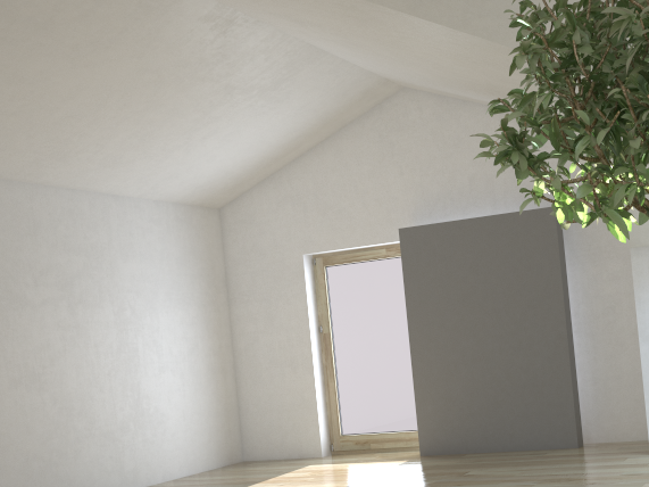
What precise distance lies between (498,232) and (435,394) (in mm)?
1679

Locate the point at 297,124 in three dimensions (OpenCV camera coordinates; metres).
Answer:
(-0.25, -1.15, 10.13)

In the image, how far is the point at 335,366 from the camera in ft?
35.5

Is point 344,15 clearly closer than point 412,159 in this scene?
Yes

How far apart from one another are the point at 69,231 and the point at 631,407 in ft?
17.4

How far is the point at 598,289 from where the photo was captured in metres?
9.24

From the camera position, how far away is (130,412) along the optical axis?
381 inches

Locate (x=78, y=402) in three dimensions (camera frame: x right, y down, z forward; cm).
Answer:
(-213, 140, 914)

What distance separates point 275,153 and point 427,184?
1.61 metres

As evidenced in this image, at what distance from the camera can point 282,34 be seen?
841 centimetres

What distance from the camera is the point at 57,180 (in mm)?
9209

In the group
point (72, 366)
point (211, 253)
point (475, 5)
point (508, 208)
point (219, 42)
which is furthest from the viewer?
point (211, 253)

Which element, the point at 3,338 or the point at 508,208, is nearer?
the point at 3,338

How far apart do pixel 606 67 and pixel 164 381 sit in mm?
8523

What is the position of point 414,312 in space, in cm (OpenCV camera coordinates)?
(87, 67, 983)

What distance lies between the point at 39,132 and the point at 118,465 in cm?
310

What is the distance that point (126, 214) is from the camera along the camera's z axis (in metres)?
10.1

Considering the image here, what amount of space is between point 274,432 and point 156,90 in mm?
4157

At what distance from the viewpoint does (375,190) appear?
1045 centimetres

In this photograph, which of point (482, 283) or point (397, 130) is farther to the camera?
point (397, 130)

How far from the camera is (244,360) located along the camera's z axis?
1114 cm

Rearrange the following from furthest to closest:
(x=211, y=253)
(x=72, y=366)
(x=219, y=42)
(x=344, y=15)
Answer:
(x=211, y=253) → (x=72, y=366) → (x=219, y=42) → (x=344, y=15)

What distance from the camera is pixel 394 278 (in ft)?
34.5
